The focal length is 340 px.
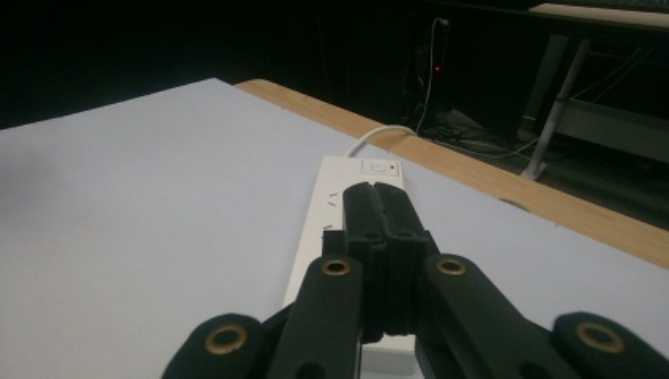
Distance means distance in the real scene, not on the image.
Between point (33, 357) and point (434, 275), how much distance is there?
0.845 feet

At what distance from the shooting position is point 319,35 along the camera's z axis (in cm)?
151.1

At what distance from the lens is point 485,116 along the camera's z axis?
185.9 centimetres

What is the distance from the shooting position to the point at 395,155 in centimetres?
42.7

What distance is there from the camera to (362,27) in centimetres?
150.6

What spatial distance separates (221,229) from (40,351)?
0.141 metres

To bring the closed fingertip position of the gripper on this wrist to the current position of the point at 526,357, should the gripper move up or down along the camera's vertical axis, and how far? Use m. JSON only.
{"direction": "down", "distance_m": 0.017}

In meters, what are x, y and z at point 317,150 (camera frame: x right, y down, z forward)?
(-0.020, -0.048, 0.430)

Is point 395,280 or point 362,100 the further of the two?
point 362,100

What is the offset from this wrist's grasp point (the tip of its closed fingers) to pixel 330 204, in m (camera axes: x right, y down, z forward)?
(-0.012, 0.007, 0.190)

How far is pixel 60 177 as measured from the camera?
14.25 inches

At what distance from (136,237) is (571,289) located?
35.7cm

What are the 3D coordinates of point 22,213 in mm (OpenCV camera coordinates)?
(-285, 23, 312)

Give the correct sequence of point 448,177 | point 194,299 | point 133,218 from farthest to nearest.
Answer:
point 448,177 → point 133,218 → point 194,299

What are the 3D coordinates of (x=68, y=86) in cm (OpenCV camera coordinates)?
(-45.9, -17.9, 58.9)

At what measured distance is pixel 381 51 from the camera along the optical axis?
1.532 meters

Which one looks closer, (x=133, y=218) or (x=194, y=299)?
(x=194, y=299)

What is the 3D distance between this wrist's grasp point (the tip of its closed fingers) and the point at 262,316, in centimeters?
15.9

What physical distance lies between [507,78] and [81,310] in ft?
6.097

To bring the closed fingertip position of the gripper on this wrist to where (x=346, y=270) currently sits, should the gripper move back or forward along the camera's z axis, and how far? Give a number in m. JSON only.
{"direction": "back", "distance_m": 0.041}

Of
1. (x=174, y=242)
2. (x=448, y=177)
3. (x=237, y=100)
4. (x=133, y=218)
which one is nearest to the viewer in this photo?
(x=174, y=242)

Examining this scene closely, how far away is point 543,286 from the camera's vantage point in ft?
0.865

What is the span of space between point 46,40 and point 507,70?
172.9 cm

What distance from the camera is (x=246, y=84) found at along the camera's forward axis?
0.685 metres

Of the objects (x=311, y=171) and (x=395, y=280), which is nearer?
(x=395, y=280)

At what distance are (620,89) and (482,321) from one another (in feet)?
6.342

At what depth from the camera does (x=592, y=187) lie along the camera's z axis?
154.1cm
